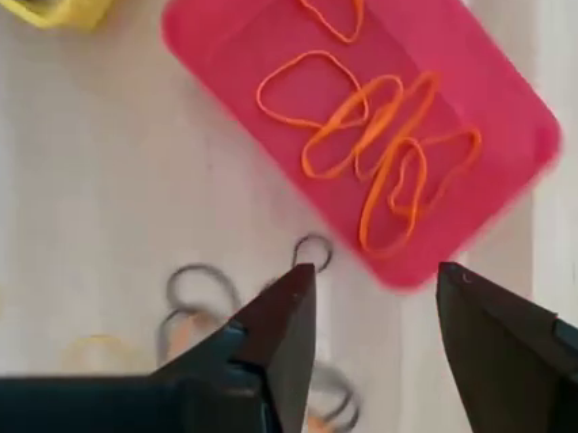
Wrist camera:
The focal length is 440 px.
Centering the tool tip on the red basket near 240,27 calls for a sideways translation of 65 mm to the left.
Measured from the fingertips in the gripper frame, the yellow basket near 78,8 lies 135 mm to the left, 75 mm up and 142 mm forward.
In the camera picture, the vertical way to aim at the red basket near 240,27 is up.
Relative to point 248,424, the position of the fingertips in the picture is higher.
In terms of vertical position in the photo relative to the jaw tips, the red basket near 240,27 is further up.
